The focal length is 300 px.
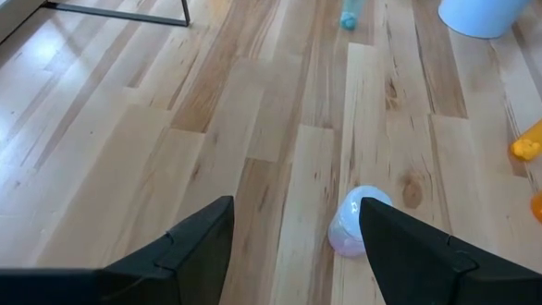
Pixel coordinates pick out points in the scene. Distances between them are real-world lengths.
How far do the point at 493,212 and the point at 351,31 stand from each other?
0.27m

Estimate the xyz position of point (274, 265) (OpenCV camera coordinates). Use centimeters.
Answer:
(0.3, 8.7, 22.7)

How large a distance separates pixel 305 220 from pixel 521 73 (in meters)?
0.33

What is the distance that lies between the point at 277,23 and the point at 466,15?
0.801ft

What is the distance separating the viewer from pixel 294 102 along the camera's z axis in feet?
1.05

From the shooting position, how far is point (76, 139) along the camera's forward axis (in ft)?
0.94

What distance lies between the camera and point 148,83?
331mm

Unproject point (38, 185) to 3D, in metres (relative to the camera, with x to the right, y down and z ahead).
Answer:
(-0.201, 0.029, 0.259)

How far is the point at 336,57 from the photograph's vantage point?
36.3cm

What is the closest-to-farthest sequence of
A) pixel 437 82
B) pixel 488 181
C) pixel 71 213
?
pixel 71 213 → pixel 488 181 → pixel 437 82

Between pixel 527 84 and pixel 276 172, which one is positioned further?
pixel 527 84

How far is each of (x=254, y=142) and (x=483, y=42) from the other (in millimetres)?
338

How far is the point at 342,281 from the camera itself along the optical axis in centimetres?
22.1

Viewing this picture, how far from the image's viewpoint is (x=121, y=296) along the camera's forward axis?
3.9cm

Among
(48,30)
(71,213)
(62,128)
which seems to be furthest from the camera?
(48,30)

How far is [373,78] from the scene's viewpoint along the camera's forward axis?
345 millimetres

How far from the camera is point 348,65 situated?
35.6 centimetres

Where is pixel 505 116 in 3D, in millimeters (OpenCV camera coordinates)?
(253, -38, 316)

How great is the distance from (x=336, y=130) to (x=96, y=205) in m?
0.23

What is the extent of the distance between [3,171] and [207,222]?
0.29 metres

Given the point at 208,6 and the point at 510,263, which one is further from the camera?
the point at 208,6

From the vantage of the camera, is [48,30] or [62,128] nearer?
[62,128]

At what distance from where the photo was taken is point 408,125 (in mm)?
307
